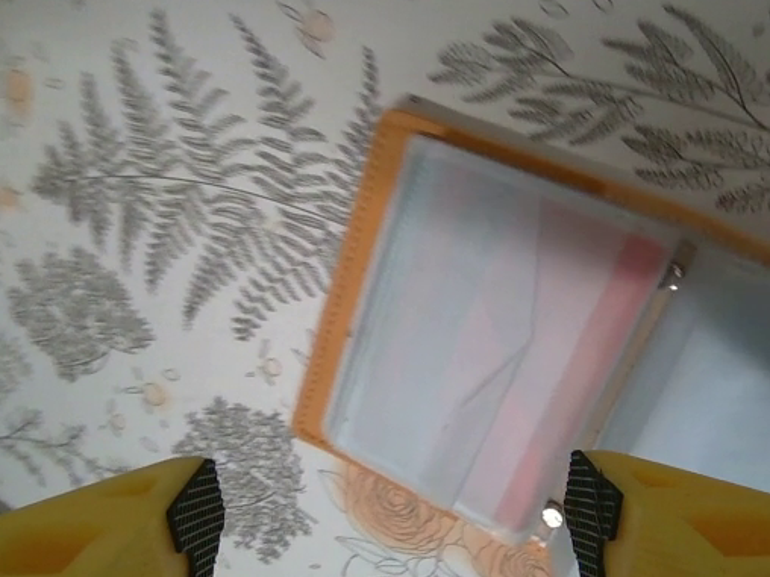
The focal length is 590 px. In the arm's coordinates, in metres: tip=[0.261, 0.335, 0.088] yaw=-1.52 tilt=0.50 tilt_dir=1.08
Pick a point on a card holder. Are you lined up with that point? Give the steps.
Card holder: at (508, 282)
Where the gripper would land: (494, 355)
Offset right in the image ~ 0.003 m
Offset up in the image ~ 0.019 m
Image right, in the arm's axes = (cos(yaw), sin(yaw)) = (cos(-1.52), sin(-1.52)) = (0.051, -0.999)
Image up, in the arm's axes = (-sin(yaw), cos(yaw)) = (0.999, 0.051)
Move = offset right * image right + offset up * image up = 0.003 * (0.051, -0.999) + 0.019 * (0.999, 0.051) = (0.019, -0.002) m
Goal = tip + move = (0.261, 0.335) + (0.019, -0.002) = (0.280, 0.333) m
Distance to move = sqrt(0.019**2 + (-0.002)**2) = 0.019 m
Lined up (within 0.02 m)? 0.019 < 0.02, so yes
